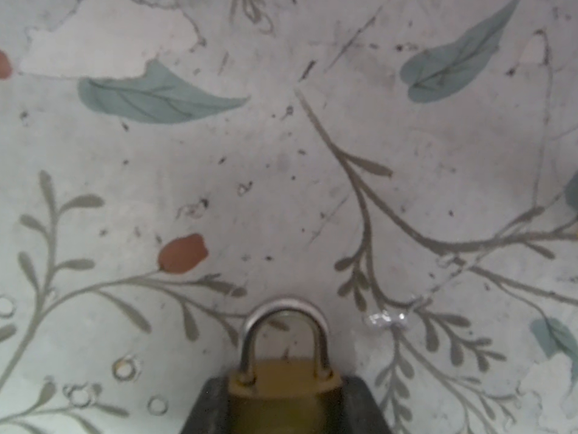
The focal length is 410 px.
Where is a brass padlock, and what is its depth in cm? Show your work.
Pixel: (284, 392)
Endpoints: (229, 396), (341, 396)
Span in the image = 341 - 229 = 112 px
Physical span ≈ 2.4 cm
Distance from the camera = focal length * physical span / span in the image = 410 * 2.4 / 112 = 8.8 cm
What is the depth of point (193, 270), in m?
0.09
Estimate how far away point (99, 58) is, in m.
0.08
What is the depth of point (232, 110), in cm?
8.3
